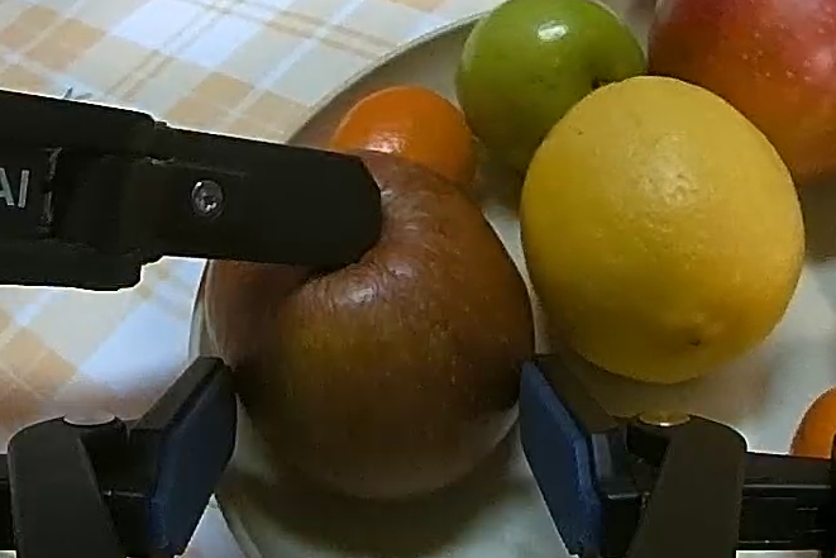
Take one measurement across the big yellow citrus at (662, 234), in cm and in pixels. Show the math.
True size ~ 6.0 cm
Opposite edges: (611, 83), (711, 374)
Apparent size = sqrt((711 - 611)**2 + (374 - 83)**2) = 308 px
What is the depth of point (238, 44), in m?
0.314
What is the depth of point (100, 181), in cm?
9.4
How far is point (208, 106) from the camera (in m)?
0.294
